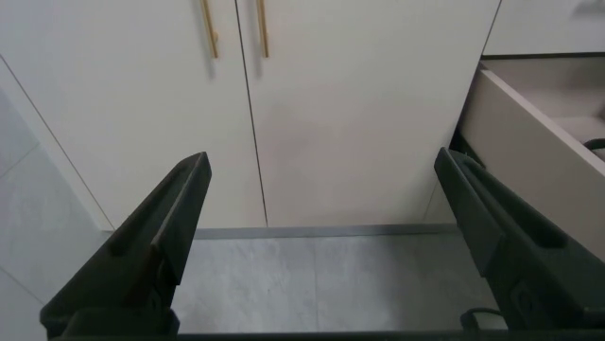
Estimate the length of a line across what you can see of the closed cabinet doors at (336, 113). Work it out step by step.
Real size ≈ 40.2 cm
Edges: (252, 113), (458, 113)
Apparent size = 458 − 252 = 206 px
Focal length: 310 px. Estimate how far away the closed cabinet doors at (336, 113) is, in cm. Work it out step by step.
Distance from the camera = focal length × real size ÷ apparent size = 310 × 40.2 ÷ 206 = 60.5 cm
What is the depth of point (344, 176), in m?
0.698
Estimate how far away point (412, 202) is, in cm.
76.2
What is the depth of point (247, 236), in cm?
90.6
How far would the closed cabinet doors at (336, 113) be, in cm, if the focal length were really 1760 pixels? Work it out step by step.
Distance from the camera = focal length × real size ÷ apparent size = 1760 × 40.2 ÷ 206 = 343.5 cm
